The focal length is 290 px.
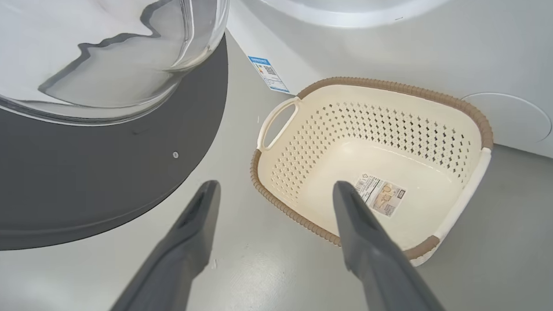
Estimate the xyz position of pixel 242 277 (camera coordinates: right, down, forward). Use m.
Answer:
(-0.069, 0.241, 0.547)

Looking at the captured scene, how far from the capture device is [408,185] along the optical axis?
1.646ft

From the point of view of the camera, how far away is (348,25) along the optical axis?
0.418 metres

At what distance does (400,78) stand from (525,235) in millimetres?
287

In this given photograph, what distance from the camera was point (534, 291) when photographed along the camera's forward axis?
36.2cm

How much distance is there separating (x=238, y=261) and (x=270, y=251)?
0.074 metres

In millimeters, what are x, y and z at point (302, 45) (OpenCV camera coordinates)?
(46, -197, 519)

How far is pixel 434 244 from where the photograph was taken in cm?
29.2

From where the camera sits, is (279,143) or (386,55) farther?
(279,143)

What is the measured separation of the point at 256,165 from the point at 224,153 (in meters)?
0.309

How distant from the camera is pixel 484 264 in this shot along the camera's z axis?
402 mm

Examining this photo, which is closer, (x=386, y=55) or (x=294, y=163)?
(x=386, y=55)

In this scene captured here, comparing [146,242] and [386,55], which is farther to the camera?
[146,242]

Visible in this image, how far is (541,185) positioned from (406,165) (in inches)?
7.48

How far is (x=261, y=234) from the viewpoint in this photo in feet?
1.903

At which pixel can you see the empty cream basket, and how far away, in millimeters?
(389, 127), 512 millimeters

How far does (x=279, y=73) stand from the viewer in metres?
0.660

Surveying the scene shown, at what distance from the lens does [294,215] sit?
39.7 centimetres
